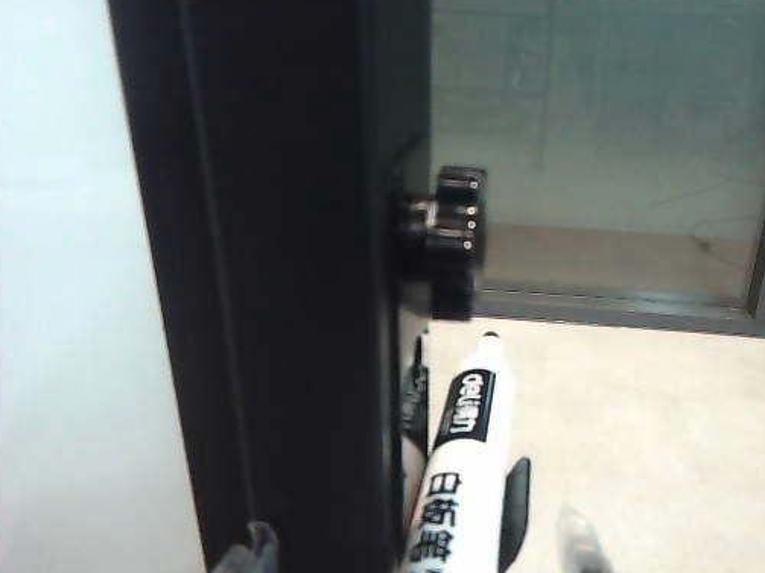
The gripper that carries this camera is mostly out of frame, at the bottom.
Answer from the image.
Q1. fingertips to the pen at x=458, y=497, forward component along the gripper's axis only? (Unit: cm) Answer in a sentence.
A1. To be level with the pen at x=458, y=497, the gripper must still advance 1.4cm.

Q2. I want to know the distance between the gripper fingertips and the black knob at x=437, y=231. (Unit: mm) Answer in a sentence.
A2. The gap between the jaw tips and the black knob at x=437, y=231 is about 45mm.

